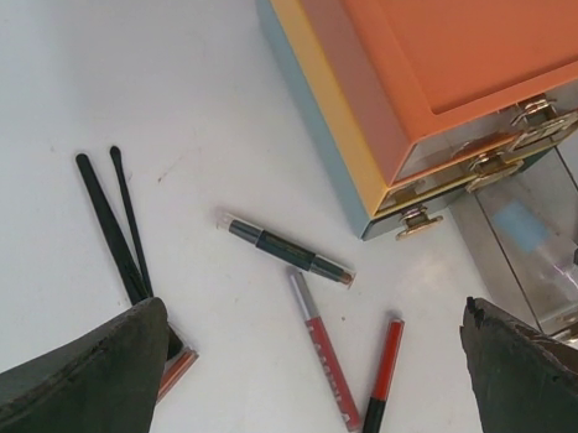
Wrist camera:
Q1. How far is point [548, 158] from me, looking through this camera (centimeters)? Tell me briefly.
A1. Point [548, 158] has a depth from the camera of 43.8 centimeters.

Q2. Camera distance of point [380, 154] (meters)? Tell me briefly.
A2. Point [380, 154] lies at roughly 0.293 meters from the camera.

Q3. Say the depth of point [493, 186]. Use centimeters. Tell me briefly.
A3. Point [493, 186] sits 40.3 centimeters from the camera.

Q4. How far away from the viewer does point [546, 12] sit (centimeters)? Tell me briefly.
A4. The z-distance from the camera to point [546, 12] is 25.8 centimeters.

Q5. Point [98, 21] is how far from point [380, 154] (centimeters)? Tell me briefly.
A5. Going straight from point [380, 154] to point [98, 21] covers 34.4 centimeters.

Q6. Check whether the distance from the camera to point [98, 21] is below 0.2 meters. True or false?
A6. false

